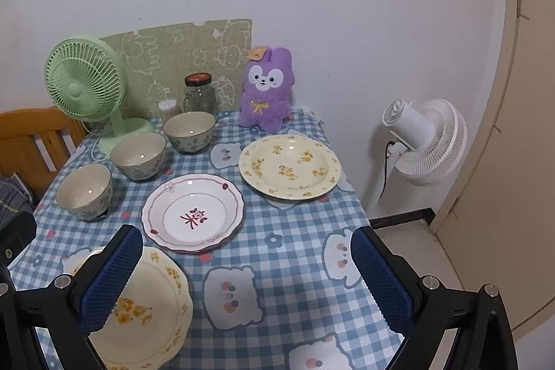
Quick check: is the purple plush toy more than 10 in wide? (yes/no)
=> No.
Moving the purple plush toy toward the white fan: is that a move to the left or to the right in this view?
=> Right.
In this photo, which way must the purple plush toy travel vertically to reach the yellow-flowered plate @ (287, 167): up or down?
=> Down.
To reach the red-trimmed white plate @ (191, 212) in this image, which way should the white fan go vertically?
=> Down.
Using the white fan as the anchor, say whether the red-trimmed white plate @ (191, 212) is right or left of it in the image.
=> Left.
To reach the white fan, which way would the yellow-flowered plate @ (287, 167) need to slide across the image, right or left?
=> Right.
